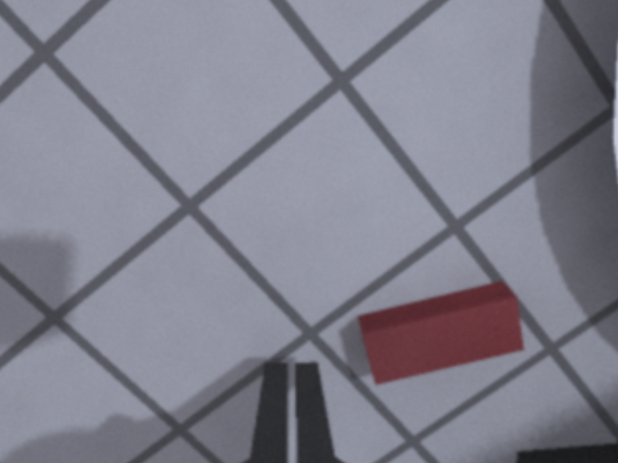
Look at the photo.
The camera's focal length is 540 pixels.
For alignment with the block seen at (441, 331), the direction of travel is right.
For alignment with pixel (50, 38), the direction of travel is left.
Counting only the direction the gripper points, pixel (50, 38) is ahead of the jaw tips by 0.008 metres.
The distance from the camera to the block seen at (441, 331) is 0.153 metres.
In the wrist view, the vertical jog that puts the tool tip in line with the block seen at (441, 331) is 0.014 metres up.
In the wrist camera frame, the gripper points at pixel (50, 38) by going up.
